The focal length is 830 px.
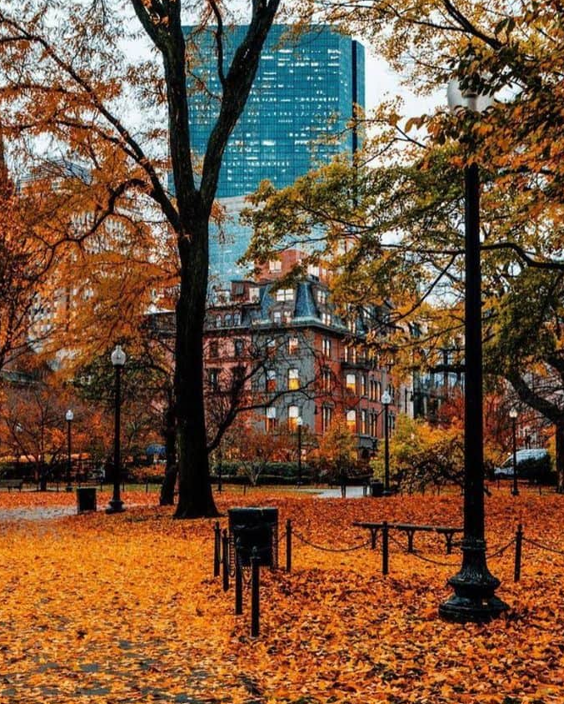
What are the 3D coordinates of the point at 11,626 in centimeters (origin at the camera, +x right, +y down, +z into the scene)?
(-322, 328, 1015)

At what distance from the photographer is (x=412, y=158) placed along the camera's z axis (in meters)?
22.5

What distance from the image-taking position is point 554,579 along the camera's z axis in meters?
12.5

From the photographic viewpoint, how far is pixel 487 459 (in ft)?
135

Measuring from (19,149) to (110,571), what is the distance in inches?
572

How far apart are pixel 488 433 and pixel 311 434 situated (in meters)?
17.4

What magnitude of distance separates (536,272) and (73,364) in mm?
16835

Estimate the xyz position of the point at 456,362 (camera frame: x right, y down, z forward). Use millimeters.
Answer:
(6022, 357, 28329)

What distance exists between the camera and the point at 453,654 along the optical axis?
319 inches

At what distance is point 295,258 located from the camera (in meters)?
73.2

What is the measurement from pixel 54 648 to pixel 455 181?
14806mm

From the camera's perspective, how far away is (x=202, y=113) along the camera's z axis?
27348 millimetres

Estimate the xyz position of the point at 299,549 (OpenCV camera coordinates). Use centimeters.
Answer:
(37, 407, 1722)

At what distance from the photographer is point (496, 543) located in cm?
1672

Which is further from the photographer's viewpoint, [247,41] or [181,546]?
[247,41]

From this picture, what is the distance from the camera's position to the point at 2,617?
10.7 m

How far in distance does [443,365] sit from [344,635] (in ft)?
59.6

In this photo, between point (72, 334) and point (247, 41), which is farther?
point (72, 334)

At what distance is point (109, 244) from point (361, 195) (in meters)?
9.06

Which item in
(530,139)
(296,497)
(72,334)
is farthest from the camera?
(296,497)

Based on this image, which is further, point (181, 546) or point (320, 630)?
point (181, 546)

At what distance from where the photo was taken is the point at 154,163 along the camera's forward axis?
24.9m

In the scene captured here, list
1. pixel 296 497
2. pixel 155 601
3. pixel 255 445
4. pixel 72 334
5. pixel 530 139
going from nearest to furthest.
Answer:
pixel 530 139 < pixel 155 601 < pixel 72 334 < pixel 296 497 < pixel 255 445
